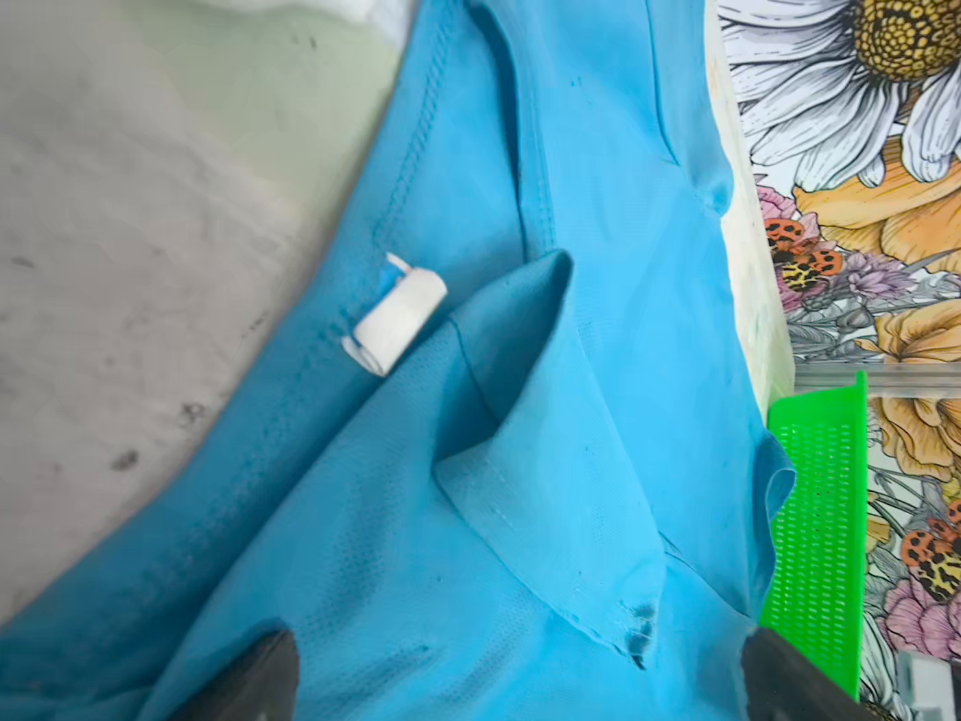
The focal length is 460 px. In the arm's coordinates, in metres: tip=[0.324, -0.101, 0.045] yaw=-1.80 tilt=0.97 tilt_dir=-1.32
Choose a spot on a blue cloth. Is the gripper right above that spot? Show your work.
Blue cloth: at (494, 524)
Where the gripper would land: (414, 606)
Error right in the picture ≈ 0.026 m
Error up in the picture ≈ 0.013 m
Picture right, in the arm's axes = (cos(yaw), sin(yaw)) = (cos(-1.80), sin(-1.80)) = (-0.227, -0.974)
Picture up, in the arm's axes = (-sin(yaw), cos(yaw)) = (0.974, -0.227)
Move = error right × picture right + error up × picture up = 0.026 × (-0.227, -0.974) + 0.013 × (0.974, -0.227) = (0.007, -0.028) m
New position = tip + move = (0.324, -0.101) + (0.007, -0.028) = (0.331, -0.129) m
Length of the move = √(0.007² + (-0.028)²) = 0.029 m
Lined up (within 0.02 m)? 0.029 ≥ 0.02, so no
